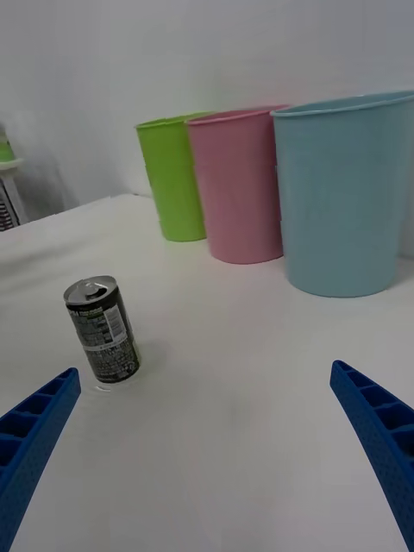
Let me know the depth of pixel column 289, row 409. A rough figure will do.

295 millimeters.

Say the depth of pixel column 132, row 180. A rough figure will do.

1054 millimeters.

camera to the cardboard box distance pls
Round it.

Cardboard box not visible.

